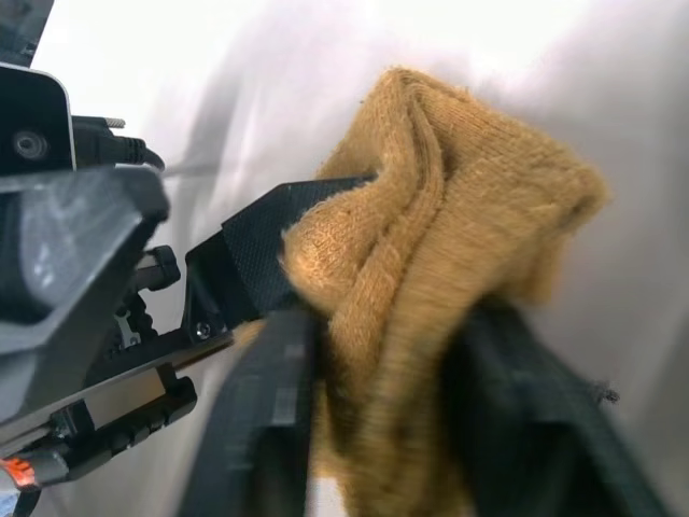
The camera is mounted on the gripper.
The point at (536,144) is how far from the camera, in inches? roughly 2.8 inches
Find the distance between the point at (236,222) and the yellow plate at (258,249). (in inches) not in this picture
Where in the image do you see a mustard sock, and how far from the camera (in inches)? (430,280), 2.7 inches
